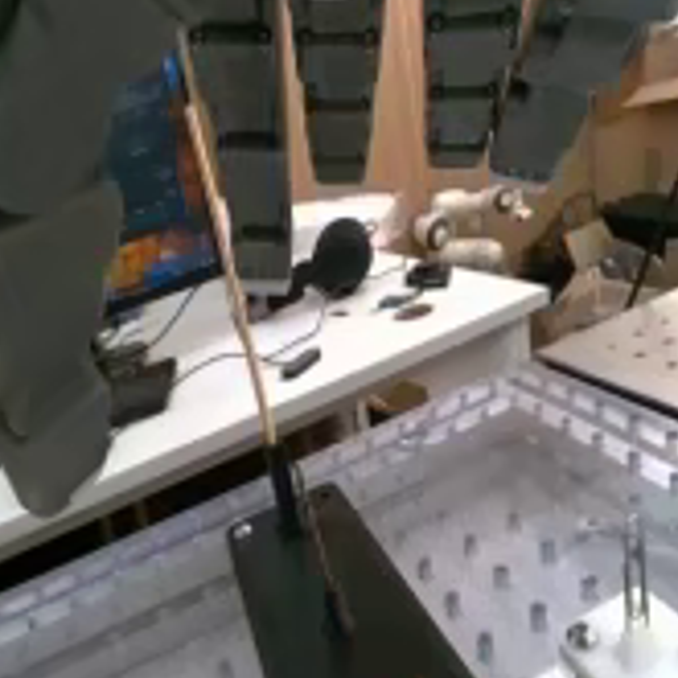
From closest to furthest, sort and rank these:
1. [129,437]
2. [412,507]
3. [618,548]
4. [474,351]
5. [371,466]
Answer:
1. [618,548]
2. [412,507]
3. [371,466]
4. [129,437]
5. [474,351]

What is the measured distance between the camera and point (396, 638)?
22.0 centimetres

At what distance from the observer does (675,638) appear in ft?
0.65

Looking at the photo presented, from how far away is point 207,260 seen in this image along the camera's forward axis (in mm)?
934

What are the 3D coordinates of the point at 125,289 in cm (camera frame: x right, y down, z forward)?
(-35.4, -6.2, 91.3)

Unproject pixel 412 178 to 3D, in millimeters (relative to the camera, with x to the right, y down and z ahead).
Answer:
(351, -579, 2776)

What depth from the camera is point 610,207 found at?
2.48 m

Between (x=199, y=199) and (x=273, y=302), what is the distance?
18.2 centimetres

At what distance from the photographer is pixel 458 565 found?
0.26 metres

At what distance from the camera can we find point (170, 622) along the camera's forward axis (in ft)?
0.90

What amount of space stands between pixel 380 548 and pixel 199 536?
123mm

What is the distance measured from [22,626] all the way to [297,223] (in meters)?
0.82

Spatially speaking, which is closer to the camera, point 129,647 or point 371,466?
point 129,647

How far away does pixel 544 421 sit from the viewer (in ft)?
1.16

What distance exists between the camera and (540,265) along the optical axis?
9.832 ft

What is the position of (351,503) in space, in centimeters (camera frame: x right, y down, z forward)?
(0.6, 6.8, 30.9)

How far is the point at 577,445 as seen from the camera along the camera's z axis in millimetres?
324

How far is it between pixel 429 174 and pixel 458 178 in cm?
16.8

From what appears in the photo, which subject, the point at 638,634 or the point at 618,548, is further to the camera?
the point at 618,548

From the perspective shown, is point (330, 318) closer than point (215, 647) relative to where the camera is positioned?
No

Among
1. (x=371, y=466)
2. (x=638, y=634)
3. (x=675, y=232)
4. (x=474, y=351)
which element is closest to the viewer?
(x=638, y=634)

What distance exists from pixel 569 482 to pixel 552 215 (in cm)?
306.2

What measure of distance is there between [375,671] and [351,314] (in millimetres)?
691
